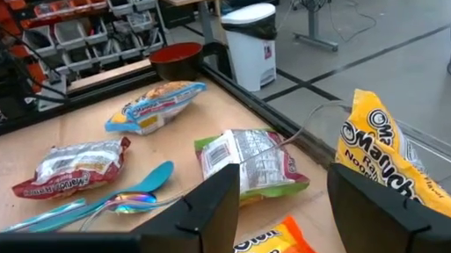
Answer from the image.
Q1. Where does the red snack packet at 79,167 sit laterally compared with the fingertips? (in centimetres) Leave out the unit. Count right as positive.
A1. -23.5

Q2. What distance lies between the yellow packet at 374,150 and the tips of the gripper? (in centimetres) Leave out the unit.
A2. 12.1

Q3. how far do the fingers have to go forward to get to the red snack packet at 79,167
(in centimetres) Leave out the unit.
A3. 22.1

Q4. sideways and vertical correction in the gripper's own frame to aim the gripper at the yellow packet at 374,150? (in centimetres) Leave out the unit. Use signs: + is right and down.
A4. 7.5, 3.3

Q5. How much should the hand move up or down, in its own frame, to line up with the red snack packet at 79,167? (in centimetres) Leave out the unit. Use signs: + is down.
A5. 12.1

